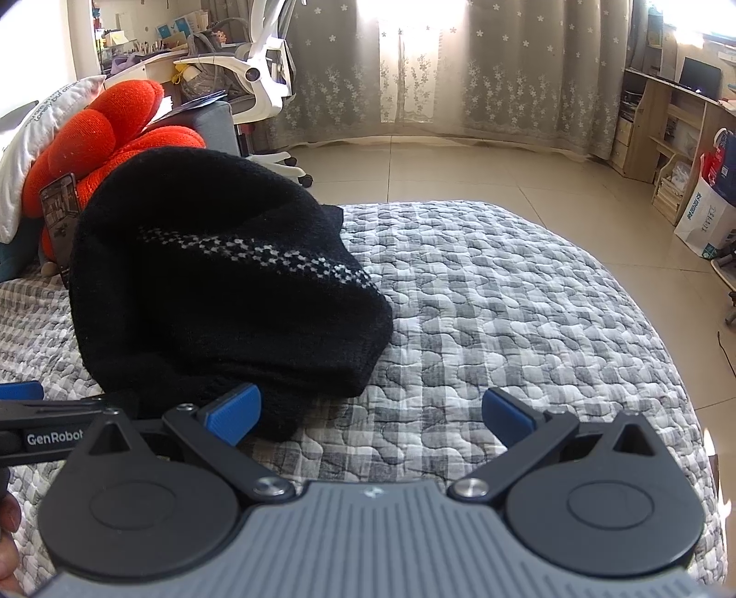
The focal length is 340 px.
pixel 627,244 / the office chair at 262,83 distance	150 cm
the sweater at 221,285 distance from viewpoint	20 cm
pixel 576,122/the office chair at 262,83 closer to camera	the office chair at 262,83
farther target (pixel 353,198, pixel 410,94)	pixel 410,94
